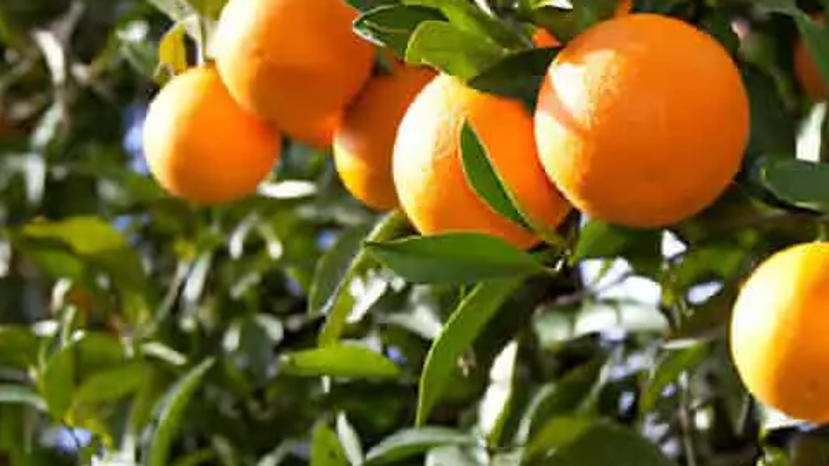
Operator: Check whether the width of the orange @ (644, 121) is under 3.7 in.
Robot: yep
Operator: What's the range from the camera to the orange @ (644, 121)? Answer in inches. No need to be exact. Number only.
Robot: 38
